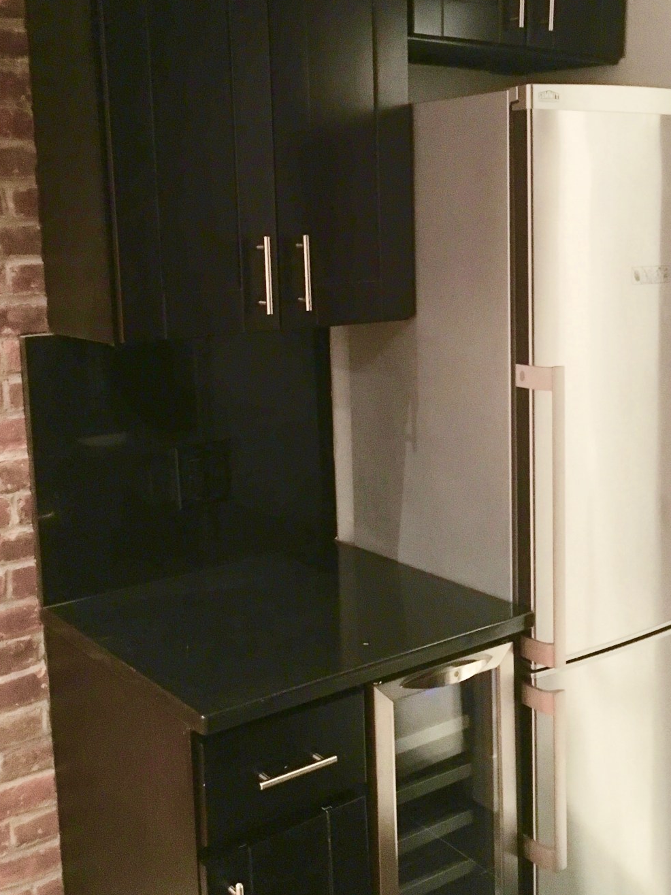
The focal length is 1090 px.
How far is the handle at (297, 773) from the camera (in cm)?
167.7
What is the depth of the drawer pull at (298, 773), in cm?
167.7
